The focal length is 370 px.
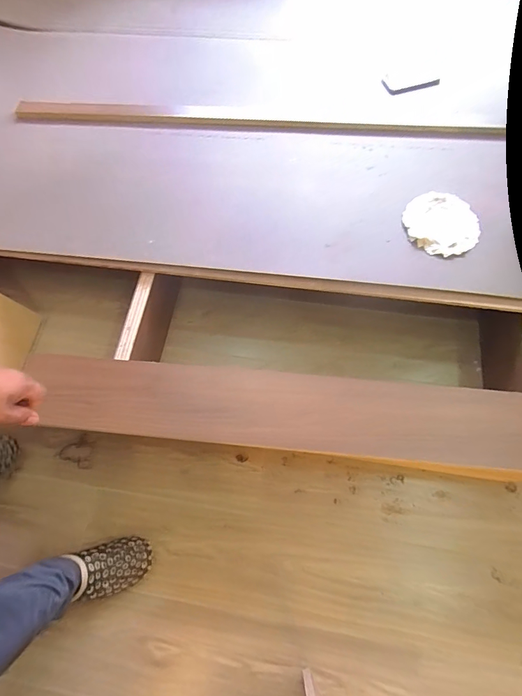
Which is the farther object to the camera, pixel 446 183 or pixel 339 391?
pixel 446 183

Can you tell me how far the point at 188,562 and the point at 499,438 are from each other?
2.369 ft

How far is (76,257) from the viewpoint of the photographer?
3.093 ft

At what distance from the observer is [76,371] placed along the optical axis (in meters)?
0.803

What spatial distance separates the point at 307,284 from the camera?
2.946 feet

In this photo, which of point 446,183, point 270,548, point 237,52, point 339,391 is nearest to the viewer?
point 339,391

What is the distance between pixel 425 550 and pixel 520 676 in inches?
10.78

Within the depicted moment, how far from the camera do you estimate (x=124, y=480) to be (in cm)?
94.8

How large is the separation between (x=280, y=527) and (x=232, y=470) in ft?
0.575

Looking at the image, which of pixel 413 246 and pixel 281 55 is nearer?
pixel 413 246

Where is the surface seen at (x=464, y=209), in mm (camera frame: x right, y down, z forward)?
(504, -343, 923)

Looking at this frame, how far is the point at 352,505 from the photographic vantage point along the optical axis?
908 mm

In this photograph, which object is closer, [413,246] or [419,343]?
[413,246]

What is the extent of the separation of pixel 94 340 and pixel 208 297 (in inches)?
14.41

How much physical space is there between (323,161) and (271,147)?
0.496 ft

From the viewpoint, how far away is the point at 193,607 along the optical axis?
83.5cm

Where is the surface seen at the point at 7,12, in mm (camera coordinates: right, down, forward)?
(-913, -1210, 1341)

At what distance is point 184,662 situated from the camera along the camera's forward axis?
792 millimetres

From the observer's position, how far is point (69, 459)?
970 mm

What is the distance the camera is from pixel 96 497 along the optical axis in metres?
0.939

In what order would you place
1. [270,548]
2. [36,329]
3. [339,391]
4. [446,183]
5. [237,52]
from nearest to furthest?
1. [339,391]
2. [270,548]
3. [446,183]
4. [36,329]
5. [237,52]

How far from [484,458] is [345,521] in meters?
0.367

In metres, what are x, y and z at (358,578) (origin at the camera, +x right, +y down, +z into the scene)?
(0.222, 0.526, 0.848)
